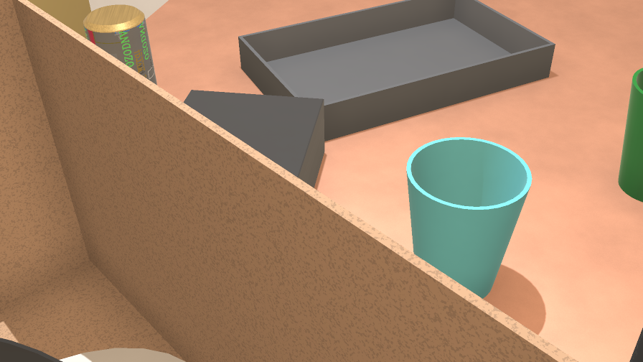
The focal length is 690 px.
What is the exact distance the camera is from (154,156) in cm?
35.0

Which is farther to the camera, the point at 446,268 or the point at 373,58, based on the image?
the point at 373,58

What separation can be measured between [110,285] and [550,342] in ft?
1.058

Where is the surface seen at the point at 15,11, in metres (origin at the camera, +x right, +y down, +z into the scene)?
(-0.187, -0.104, 0.421)

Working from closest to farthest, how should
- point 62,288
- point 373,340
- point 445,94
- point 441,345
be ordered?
1. point 441,345
2. point 373,340
3. point 62,288
4. point 445,94

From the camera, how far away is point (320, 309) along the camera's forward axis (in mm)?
284

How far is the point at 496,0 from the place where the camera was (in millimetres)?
959

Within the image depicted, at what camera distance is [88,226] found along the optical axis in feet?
1.654

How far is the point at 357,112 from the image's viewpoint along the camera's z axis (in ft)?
2.231

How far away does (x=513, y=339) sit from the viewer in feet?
0.660

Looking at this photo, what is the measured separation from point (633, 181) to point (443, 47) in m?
0.318

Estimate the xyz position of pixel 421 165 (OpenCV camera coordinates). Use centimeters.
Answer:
(7.2, -1.1, 49.5)

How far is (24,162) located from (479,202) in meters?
0.326

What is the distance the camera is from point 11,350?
13.77 inches

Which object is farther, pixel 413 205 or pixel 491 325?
pixel 413 205

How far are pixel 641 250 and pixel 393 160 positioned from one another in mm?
226

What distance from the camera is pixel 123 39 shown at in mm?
595

